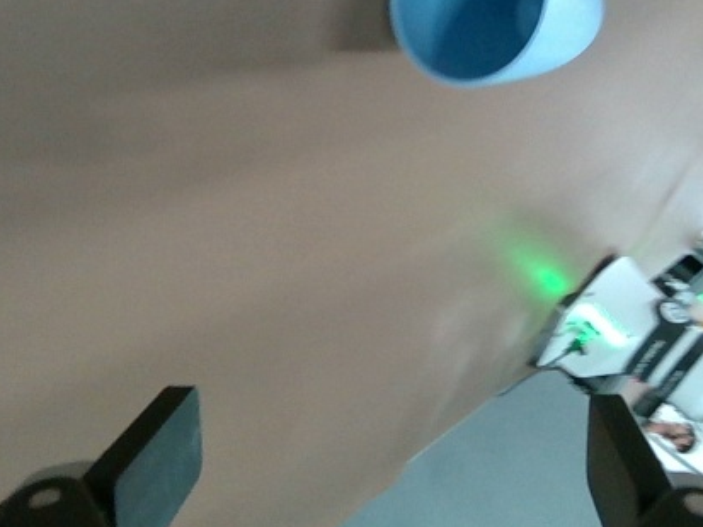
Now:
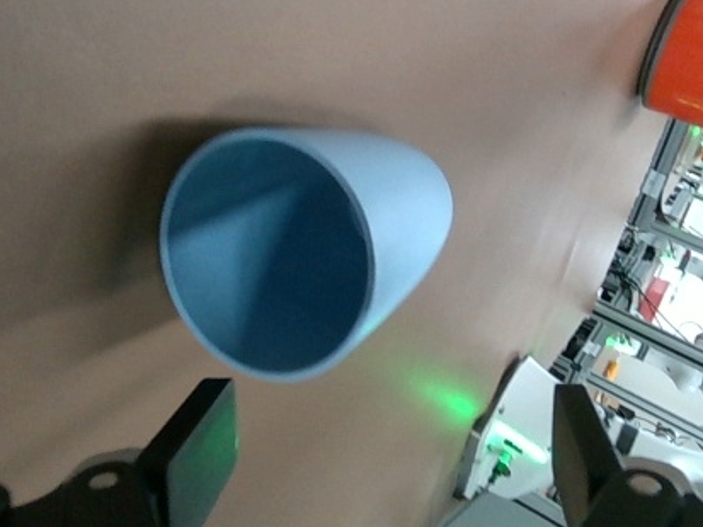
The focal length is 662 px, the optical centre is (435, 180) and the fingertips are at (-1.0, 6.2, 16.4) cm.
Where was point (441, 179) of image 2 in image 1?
out of view
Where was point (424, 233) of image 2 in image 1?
[576, 26]
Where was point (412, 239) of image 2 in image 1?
[568, 22]
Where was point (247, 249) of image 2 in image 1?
out of view
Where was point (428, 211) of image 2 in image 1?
[583, 11]
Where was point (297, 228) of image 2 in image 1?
out of view
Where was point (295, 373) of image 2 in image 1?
[462, 81]
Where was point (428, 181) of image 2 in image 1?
out of view
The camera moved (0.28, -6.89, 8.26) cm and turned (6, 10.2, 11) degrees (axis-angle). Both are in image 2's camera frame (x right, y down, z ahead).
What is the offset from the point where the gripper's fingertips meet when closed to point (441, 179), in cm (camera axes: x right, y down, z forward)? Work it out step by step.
In image 1: out of view, so can't triangulate
Estimated depth ≈ 26.8 cm
Right of the camera = (x - centre x) · depth / focal length = (441 - 435) · 26.8 / 662 = 0.2 cm
Down from the camera = (y - centre y) · depth / focal length = (179 - 180) · 26.8 / 662 = 0.0 cm
Offset = (right, down, depth) - fingertips = (0.2, 0.0, 26.8) - (-1.0, 6.2, 16.4) = (1.2, -6.2, 10.4) cm
Between the fingers? no
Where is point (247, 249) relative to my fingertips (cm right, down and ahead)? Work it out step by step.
In image 1: out of view, so can't triangulate
Estimated depth ≈ 24.9 cm
Right of the camera = (x - centre x) · depth / focal length = (247 - 435) · 24.9 / 662 = -7.1 cm
Down from the camera = (y - centre y) · depth / focal length = (249 - 180) · 24.9 / 662 = 2.6 cm
Offset = (right, down, depth) - fingertips = (-7.1, 2.6, 24.9) - (-1.0, 6.2, 16.4) = (-6.1, -3.6, 8.5) cm
Between the fingers? no
